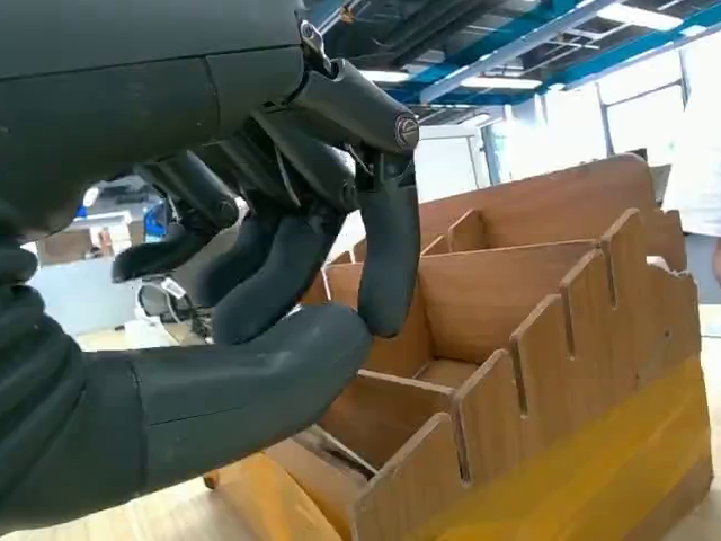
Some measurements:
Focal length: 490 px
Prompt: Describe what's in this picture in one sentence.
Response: A black robotic hand hovers in front of a tiered brown wooden organizer with open compartments on a light tabletop, in a bright room with blue ceiling beams.

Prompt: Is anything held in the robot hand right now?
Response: No, nothing is visible in its grip.

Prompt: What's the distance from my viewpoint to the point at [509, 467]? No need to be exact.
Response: Approximately 13 cm.

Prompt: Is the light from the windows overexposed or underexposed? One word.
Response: Overexposed

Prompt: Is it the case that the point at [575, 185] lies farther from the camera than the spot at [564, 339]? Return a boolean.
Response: True

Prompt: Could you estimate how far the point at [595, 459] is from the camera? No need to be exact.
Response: Approximately 15 cm.

